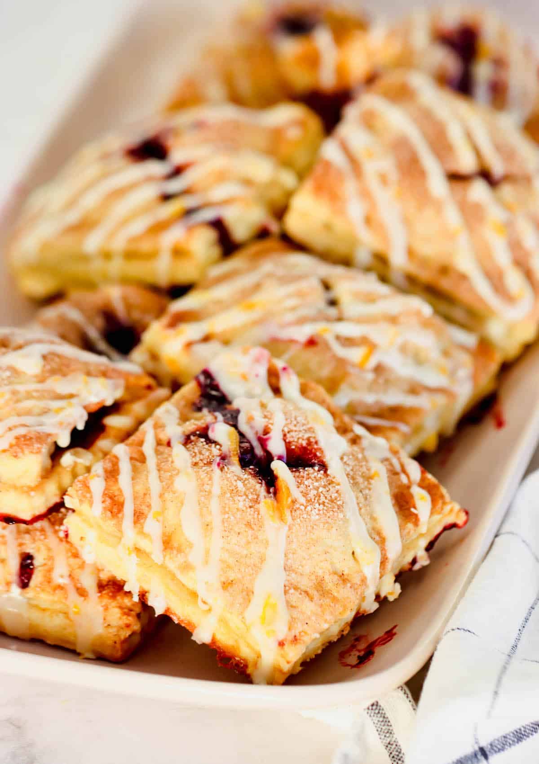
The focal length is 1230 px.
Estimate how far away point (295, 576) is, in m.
0.32
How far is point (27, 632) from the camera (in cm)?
33.9
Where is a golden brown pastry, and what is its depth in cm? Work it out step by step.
Location: (258, 516)
Edges: (68, 491), (460, 525)
Apparent span = sqrt((460 - 68)^2 + (525 - 491)^2) = 393 px
True span: about 10.5 cm
Depth = focal length * true span / apparent span = 1230 * 10.5 / 393 = 32.9 cm
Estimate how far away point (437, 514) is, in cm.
34.3
